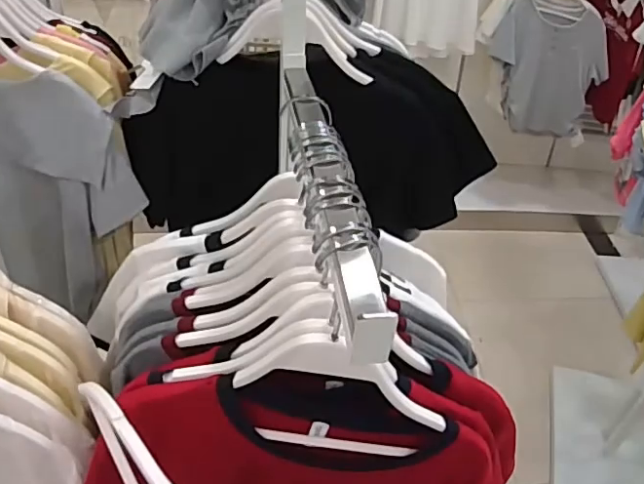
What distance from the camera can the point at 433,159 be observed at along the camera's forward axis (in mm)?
802

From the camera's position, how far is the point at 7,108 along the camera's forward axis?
0.756m

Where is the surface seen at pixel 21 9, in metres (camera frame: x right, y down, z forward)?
(-0.445, -0.369, 0.798)

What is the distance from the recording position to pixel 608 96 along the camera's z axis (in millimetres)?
2288

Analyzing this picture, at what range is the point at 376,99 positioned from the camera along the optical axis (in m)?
0.761

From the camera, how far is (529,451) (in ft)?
5.951

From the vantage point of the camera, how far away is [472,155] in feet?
2.681

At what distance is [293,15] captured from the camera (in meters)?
0.643

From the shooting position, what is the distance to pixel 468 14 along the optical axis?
2.151 m

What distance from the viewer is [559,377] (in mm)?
1995

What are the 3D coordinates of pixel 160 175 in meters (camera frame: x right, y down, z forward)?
(-0.221, -0.094, 0.817)

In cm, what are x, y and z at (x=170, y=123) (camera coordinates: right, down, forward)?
(-19.6, -15.8, 76.9)
